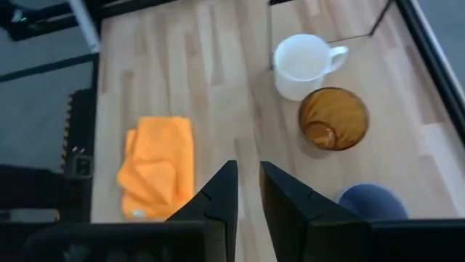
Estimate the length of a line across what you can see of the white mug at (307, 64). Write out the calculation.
Physical size ≈ 9.0 cm
Opposite edges: (283, 40), (323, 80)
Apparent size = √((323 − 283)² + (80 − 40)²) = 57 px
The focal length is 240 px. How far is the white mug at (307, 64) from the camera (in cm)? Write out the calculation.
Depth = focal length × physical size ÷ apparent size = 240 × 9.0 ÷ 57 = 37.9 cm
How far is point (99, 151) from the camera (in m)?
0.534
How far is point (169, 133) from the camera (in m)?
0.491
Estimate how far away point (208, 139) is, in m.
0.500
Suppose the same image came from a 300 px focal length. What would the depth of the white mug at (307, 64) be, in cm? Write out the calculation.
Depth = focal length × physical size ÷ apparent size = 300 × 9.0 ÷ 57 = 47.4 cm
